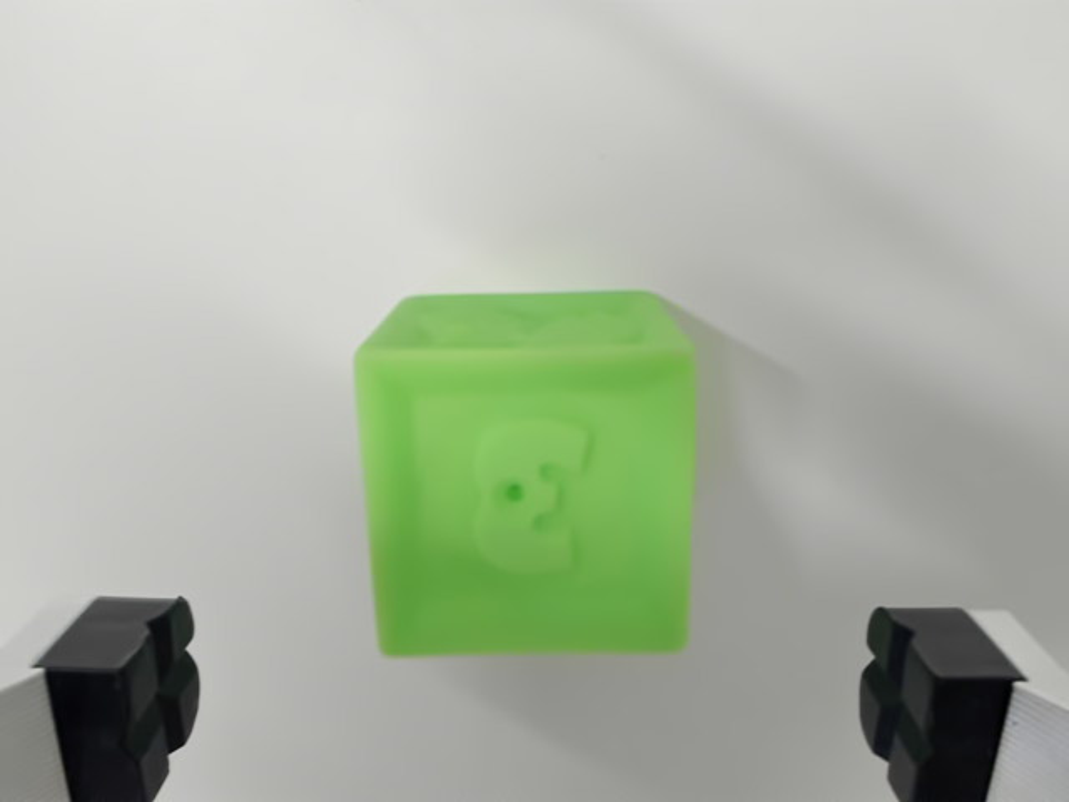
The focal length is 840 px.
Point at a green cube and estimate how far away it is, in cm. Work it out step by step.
Position in the image: (528, 418)
Edge pixels: (364, 475), (693, 470)
Span in the image = √((693 − 364)² + (475 − 470)²) = 329 px
True span ≈ 5.3 cm
Depth = focal length × true span / span in the image = 840 × 5.3 / 329 = 13.5 cm
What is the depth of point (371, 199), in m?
0.17
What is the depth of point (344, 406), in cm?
18.8
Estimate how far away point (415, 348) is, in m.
0.14
